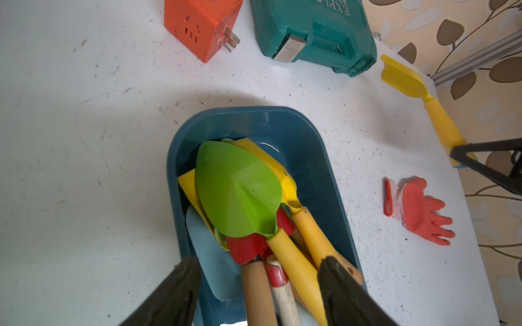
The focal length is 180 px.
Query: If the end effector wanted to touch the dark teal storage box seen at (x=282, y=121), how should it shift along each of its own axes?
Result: Right 2.7 centimeters / up 3.0 centimeters / forward 15.4 centimeters
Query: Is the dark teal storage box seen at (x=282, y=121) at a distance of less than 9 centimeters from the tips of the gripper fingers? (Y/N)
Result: N
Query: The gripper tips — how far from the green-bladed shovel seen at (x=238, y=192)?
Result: About 7.0 centimeters
